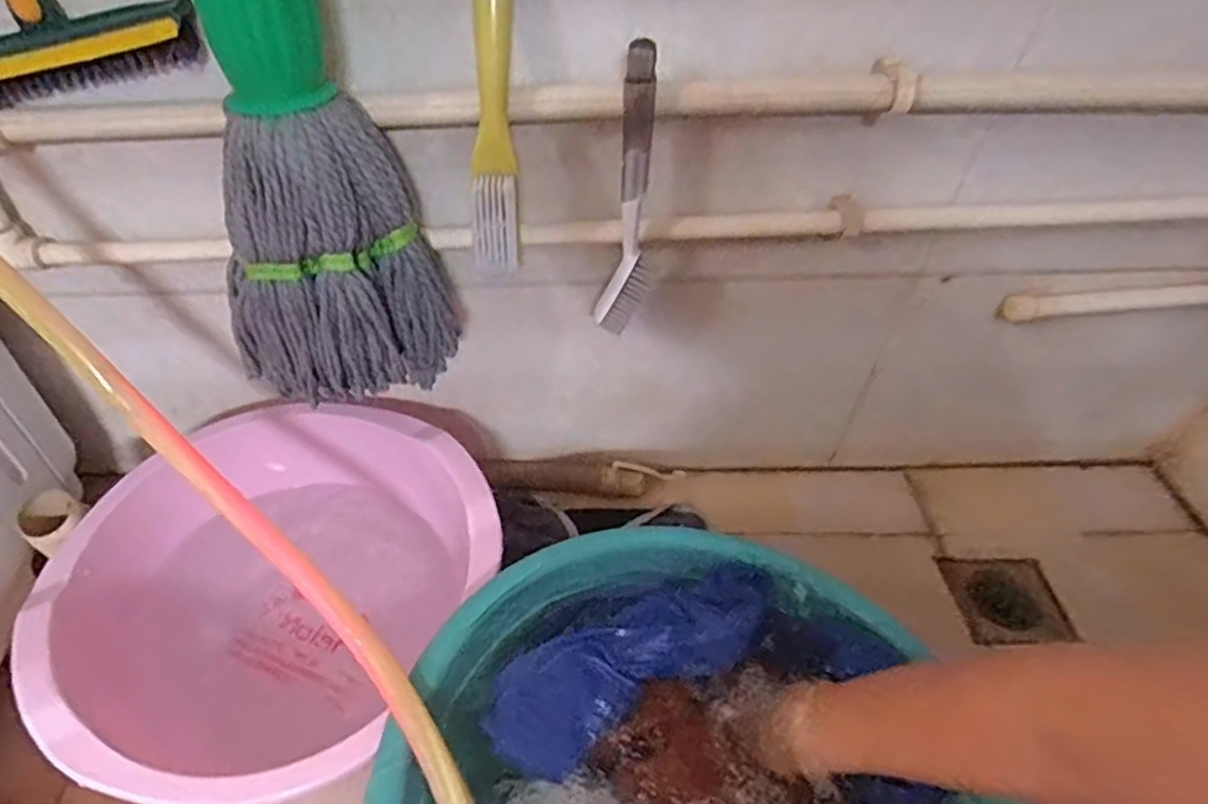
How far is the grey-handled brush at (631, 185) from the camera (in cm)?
55.8
